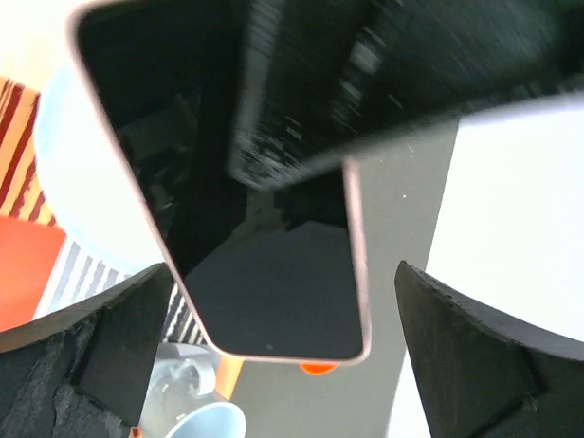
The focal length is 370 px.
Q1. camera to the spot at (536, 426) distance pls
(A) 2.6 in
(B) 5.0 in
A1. A

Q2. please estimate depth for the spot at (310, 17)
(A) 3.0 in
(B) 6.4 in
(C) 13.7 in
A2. A

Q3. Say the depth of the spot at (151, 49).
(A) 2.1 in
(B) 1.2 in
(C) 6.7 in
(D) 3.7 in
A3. D

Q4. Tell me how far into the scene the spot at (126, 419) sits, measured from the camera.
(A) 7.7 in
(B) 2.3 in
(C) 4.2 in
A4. C

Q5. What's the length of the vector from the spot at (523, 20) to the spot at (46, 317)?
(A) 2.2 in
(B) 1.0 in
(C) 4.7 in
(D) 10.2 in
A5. C

